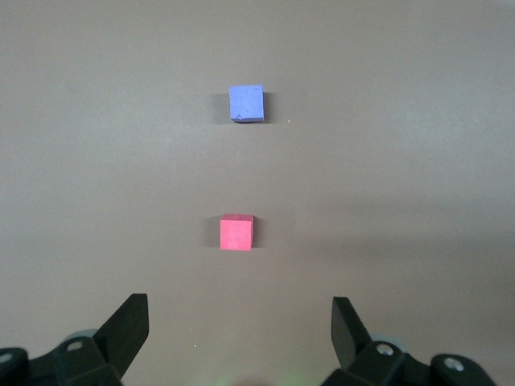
Side to side, the width of the purple-blue cube seen at (245, 98) is about 6.0 cm.
The camera is separated from the purple-blue cube seen at (245, 98) by 57.1 cm.
The pinkish-red cube seen at (235, 225) lies at roughly 59.9 cm from the camera.
Measured in 3D, the distance from the pinkish-red cube seen at (235, 225) to the purple-blue cube seen at (245, 98) is 23.8 cm.
